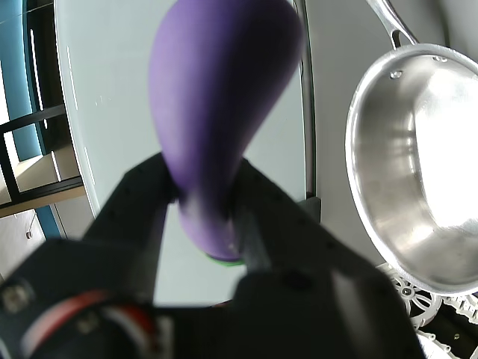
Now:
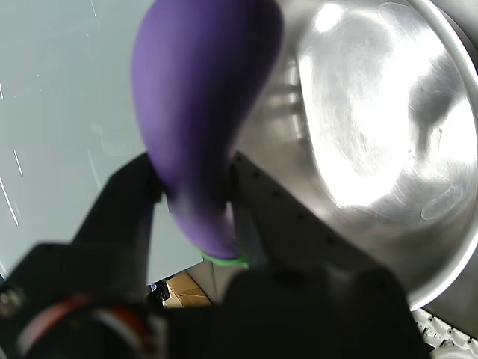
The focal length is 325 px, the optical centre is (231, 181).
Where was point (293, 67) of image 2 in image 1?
[411, 117]
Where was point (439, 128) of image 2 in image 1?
out of view
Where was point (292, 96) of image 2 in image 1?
[409, 139]
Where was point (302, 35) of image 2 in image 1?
[418, 93]
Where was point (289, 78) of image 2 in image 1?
[407, 126]
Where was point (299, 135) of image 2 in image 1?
[413, 170]
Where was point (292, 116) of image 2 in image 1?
[408, 155]
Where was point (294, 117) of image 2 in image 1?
[410, 156]
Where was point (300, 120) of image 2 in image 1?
[414, 158]
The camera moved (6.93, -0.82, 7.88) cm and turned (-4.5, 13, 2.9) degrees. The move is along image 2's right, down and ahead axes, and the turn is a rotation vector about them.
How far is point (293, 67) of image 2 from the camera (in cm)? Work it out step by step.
In image 1: (411, 117)
Lens distortion: too large to triangulate
Depth by eye ≈ 25.3 cm
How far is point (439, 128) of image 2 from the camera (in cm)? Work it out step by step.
In image 1: out of view, so can't triangulate
Depth by eye ≈ 18.1 cm
